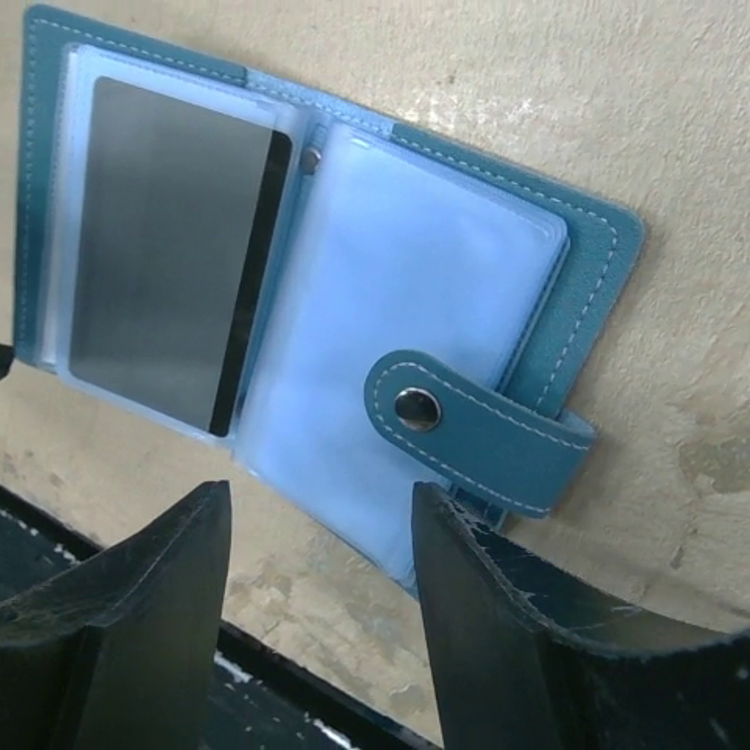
distance from camera to the silver snap button at (417, 407): 14 cm.
end effector lateral offset to the silver snap button at (417, 407): 2 cm to the right.
fingertip plane to the teal card holder at (439, 280): 3 cm.
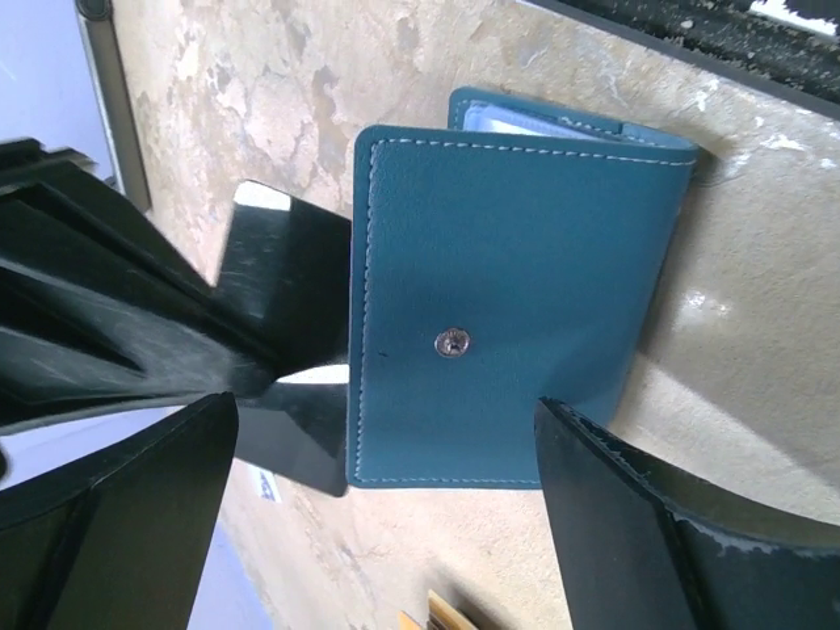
distance from camera to the silver snap button: 14 cm.
end effector lateral offset to the silver snap button: 2 cm to the right.
fingertip plane to the card holder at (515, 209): 2 cm.
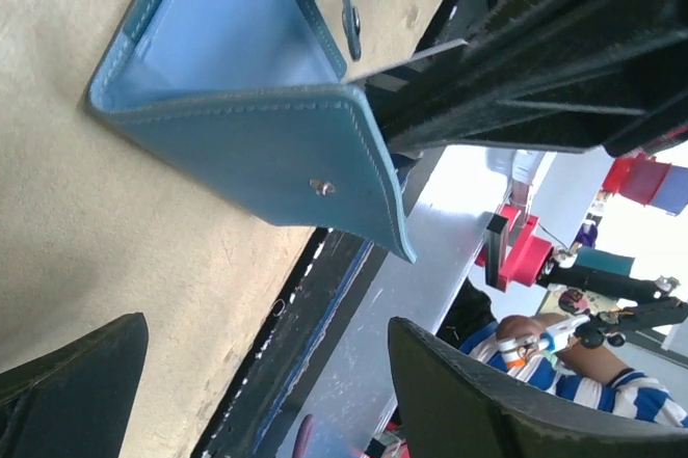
distance from camera to the card holder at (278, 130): 11 cm.
